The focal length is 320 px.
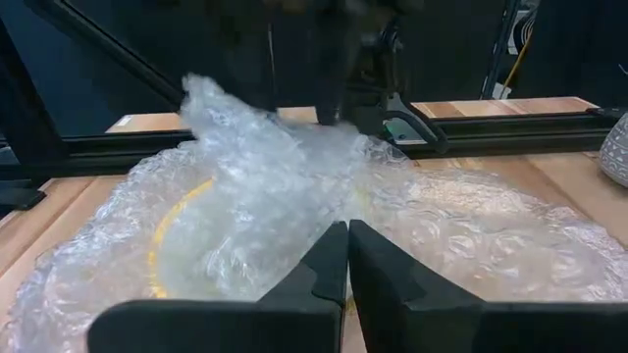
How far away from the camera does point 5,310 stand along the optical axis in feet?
0.699

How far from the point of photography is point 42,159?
337 mm

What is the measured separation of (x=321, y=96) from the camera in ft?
0.848

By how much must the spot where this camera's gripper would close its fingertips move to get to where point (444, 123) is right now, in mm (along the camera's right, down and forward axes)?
(146, -85, 272)

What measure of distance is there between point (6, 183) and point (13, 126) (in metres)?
0.065

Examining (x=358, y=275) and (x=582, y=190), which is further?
(x=582, y=190)

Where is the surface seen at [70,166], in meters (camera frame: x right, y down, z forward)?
(-0.266, -0.013, 0.341)

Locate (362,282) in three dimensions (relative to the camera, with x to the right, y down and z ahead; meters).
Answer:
(0.013, 0.028, 0.084)

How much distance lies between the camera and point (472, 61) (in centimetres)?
110.2

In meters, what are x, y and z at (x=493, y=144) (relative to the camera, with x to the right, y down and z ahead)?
(0.204, -0.039, 0.362)

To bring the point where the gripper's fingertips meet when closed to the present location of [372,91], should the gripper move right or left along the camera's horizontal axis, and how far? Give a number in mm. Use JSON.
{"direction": "right", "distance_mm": 52}

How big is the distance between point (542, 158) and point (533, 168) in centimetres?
2.8

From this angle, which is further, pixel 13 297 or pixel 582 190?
pixel 582 190

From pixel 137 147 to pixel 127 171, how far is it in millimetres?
35

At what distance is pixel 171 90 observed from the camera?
1.041ft

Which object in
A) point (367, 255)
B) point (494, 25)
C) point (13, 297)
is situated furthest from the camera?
point (494, 25)

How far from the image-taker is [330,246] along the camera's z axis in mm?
82

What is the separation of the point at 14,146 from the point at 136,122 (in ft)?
0.518

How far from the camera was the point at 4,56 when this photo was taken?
0.940 feet

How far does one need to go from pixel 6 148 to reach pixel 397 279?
1.491ft

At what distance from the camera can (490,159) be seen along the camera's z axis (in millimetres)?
361

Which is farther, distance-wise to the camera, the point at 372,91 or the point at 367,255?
the point at 372,91

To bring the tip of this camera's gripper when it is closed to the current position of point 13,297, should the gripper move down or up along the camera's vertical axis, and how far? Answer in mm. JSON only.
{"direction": "down", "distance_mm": 65}

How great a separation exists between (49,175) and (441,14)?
3.649 ft

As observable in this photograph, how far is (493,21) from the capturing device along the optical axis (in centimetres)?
102.5

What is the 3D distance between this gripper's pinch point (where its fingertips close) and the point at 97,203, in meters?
0.298

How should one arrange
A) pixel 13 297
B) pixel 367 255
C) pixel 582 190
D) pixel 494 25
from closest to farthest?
pixel 367 255 < pixel 13 297 < pixel 582 190 < pixel 494 25
